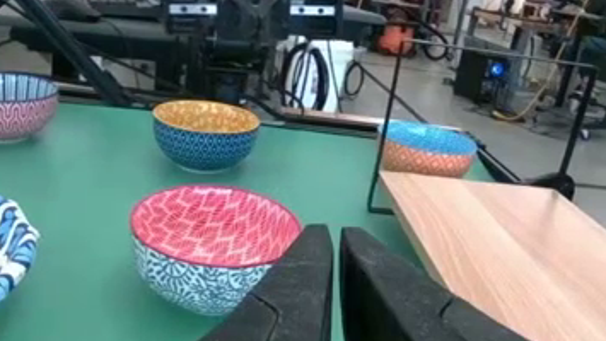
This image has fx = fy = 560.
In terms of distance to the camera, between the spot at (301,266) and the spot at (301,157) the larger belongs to the spot at (301,157).
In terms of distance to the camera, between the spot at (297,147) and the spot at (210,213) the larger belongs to the spot at (297,147).
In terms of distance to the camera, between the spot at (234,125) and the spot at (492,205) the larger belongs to the spot at (234,125).
